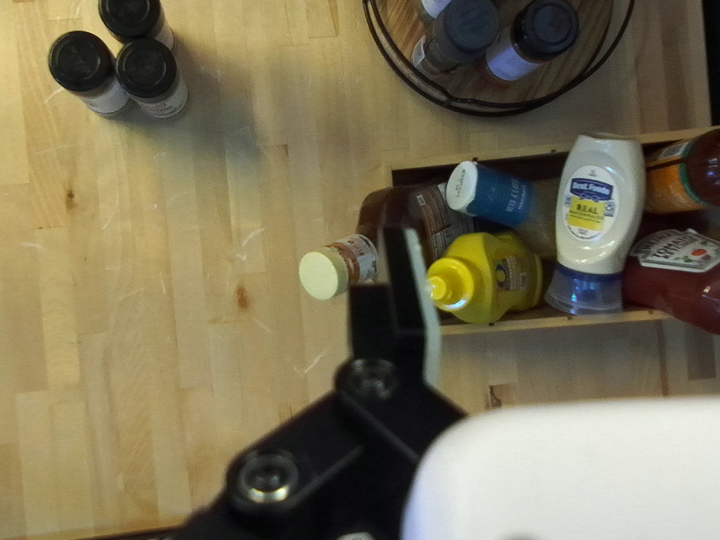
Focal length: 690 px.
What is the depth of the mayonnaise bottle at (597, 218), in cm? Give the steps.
Actual size ~ 13.8 cm
Opposite edges: (582, 313), (611, 135)
Size in pixels = sqrt((611 - 582)**2 + (313 - 135)**2) = 180 px
Distance from the camera = focal length * actual size / size in pixels = 690 * 13.8 / 180 = 52.9 cm
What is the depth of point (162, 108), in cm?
56.5
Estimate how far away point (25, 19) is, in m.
0.60
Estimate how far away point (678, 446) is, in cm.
8.4
